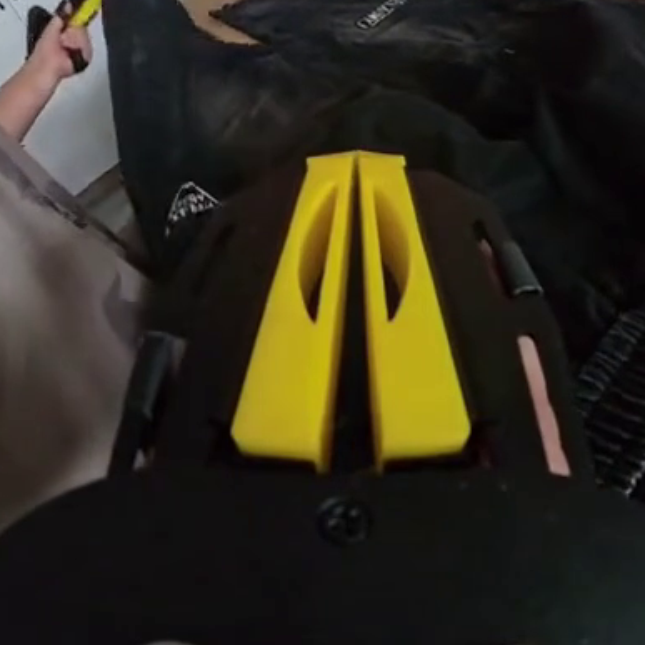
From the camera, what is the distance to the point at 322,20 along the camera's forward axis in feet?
2.184

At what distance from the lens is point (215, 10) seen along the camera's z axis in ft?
3.255

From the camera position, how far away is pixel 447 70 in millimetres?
436

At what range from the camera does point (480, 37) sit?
458mm

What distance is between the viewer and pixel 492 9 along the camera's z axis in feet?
1.590

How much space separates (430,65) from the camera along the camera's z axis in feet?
1.495

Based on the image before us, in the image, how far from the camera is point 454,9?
0.523 metres
